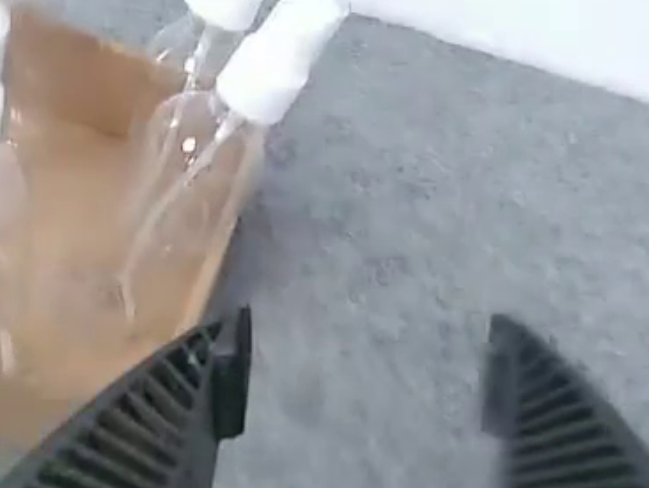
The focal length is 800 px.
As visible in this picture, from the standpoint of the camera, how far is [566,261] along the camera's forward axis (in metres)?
0.410

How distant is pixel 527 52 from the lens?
0.557m

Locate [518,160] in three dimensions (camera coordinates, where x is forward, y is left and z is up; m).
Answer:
(0.448, -0.110, 0.047)

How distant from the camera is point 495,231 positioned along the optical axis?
40.6 centimetres

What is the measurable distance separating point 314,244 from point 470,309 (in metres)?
0.078

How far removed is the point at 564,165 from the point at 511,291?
0.111 meters

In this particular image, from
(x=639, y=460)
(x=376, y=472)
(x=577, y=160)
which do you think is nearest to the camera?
(x=639, y=460)

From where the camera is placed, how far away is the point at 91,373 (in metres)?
0.319

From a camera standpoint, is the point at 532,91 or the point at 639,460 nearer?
the point at 639,460

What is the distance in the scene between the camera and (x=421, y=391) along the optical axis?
0.331m

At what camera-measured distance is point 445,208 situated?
407 millimetres

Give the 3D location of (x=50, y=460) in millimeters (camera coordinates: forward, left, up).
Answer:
(93, 31, -24)

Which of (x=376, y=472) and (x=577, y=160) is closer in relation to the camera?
(x=376, y=472)

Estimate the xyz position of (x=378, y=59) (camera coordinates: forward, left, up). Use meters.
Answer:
(0.478, -0.033, 0.112)

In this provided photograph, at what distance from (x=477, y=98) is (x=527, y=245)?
4.45 inches

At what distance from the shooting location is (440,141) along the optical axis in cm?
44.1

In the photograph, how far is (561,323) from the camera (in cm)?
38.3

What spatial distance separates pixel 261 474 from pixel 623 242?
0.248 metres

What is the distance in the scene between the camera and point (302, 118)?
42.4 cm

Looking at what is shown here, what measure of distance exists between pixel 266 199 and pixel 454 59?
187 mm

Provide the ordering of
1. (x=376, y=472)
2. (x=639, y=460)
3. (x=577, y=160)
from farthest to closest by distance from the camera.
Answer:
(x=577, y=160) > (x=376, y=472) > (x=639, y=460)

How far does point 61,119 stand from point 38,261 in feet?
0.278
